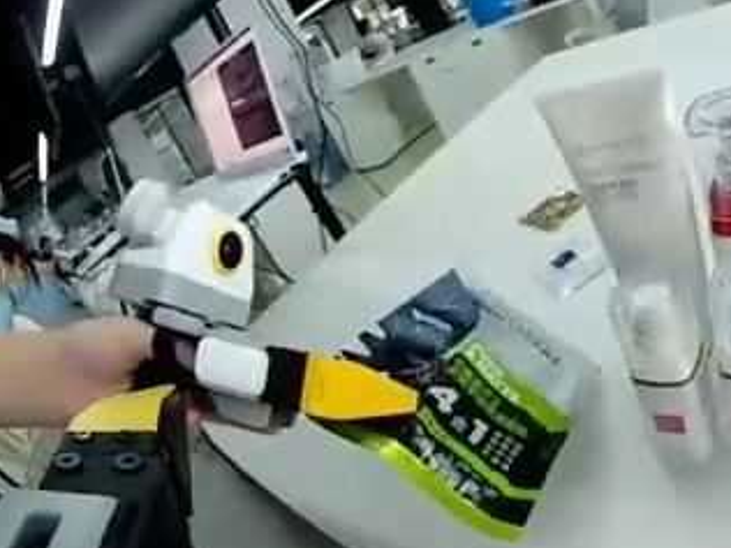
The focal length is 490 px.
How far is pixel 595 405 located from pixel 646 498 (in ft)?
0.255

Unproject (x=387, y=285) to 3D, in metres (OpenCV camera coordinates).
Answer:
(0.025, 0.013, 0.568)

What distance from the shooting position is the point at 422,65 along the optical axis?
293.7 centimetres

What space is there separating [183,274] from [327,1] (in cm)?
568.0

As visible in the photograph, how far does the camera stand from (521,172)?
0.622 metres

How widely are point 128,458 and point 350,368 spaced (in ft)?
0.418

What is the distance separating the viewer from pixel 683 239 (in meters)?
0.177

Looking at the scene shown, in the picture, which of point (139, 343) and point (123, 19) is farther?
point (123, 19)

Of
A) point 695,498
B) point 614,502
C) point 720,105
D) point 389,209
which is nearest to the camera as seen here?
point 720,105

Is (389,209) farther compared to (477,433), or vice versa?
(389,209)

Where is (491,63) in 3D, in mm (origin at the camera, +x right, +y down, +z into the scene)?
(720, -1231, 2610)

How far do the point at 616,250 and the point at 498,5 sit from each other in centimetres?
290.9

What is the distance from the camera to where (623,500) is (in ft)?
0.694

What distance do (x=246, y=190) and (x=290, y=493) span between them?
585 mm

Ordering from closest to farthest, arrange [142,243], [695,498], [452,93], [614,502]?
1. [695,498]
2. [614,502]
3. [142,243]
4. [452,93]

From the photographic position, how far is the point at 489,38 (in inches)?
99.15

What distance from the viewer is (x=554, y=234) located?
18.02 inches

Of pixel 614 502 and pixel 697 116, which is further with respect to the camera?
pixel 614 502

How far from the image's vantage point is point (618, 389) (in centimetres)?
26.9

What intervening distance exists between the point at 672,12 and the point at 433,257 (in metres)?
2.078

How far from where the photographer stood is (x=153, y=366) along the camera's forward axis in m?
0.245

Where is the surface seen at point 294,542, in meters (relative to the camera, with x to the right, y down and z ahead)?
(-0.060, 0.197, 0.319)

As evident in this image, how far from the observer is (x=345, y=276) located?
660 millimetres
